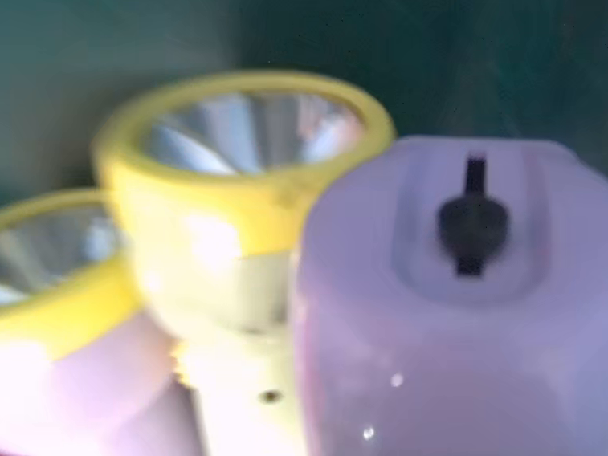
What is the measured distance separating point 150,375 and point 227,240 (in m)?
0.05

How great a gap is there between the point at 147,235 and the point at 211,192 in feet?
0.04

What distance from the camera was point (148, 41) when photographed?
124 millimetres

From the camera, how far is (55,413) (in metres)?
0.12

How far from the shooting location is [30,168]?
0.15 m

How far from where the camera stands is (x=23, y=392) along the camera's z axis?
11.7cm

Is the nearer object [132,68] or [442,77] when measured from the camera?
[442,77]

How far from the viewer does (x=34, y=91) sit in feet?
0.45

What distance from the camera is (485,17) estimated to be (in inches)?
3.95

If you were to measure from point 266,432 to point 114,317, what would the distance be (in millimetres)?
35

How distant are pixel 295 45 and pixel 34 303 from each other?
6.5cm

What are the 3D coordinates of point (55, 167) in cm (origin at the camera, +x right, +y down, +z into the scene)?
(-5.5, -1.3, 14.5)

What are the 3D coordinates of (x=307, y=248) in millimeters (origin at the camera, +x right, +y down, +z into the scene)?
(1, 2, 66)

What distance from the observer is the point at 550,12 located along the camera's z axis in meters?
0.10

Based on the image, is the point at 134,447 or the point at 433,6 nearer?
the point at 433,6

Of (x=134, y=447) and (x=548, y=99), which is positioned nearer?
(x=548, y=99)

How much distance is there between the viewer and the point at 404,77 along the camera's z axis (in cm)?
11.0

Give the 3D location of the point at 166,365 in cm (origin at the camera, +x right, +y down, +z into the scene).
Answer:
(-2.7, 2.7, 12.5)

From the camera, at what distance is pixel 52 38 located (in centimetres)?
13.1

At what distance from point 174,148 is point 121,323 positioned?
0.119ft
